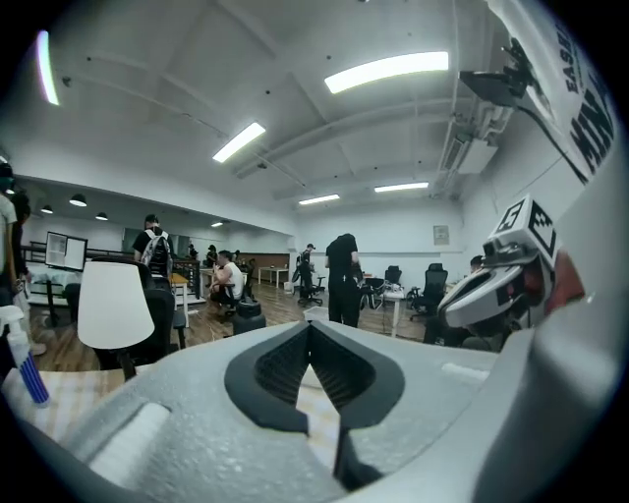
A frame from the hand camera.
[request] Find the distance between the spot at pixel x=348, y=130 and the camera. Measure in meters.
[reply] 2.13 metres
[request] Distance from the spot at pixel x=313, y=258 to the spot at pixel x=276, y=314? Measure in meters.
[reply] 2.80 metres
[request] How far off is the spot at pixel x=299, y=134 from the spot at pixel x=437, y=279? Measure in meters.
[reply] 4.10 metres
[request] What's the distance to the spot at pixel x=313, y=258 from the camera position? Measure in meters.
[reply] 5.43 metres
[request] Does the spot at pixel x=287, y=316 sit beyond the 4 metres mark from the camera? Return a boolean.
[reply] False
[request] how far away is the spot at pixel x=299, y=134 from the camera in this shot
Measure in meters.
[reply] 2.54 metres
